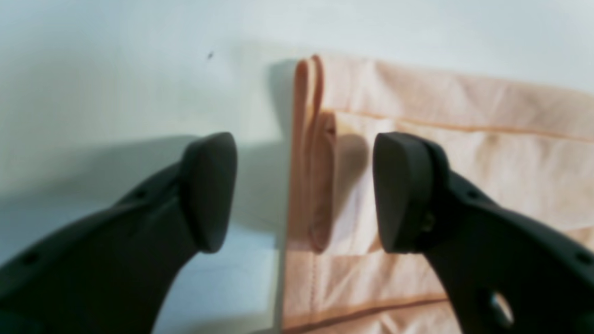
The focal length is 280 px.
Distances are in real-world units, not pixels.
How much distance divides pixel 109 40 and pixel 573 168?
0.239 m

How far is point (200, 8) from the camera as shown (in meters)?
0.121

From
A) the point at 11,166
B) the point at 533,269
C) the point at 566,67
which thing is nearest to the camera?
the point at 533,269

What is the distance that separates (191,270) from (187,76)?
0.272 feet

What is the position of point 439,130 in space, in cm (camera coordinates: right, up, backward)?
(7.1, 1.8, -13.6)

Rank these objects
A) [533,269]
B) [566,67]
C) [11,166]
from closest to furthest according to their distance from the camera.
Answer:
[533,269] → [11,166] → [566,67]

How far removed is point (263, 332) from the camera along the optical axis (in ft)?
0.415

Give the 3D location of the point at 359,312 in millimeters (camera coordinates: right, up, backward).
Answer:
(30, -71, -134)

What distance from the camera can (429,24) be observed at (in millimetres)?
139

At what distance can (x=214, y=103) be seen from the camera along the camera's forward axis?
123 mm

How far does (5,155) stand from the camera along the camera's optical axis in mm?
111

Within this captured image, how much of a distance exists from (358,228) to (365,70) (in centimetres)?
6.9

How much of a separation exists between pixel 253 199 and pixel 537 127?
0.156m

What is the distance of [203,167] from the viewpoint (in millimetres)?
84

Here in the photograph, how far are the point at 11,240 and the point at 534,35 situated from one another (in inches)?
10.73

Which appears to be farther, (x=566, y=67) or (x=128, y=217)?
(x=566, y=67)

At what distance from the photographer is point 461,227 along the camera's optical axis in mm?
70

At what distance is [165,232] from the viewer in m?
0.074

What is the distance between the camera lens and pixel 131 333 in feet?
0.217

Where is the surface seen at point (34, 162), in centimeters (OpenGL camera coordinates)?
(-10.2, 0.2, -11.3)

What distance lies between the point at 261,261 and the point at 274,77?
8.3 cm

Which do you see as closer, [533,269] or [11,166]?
[533,269]
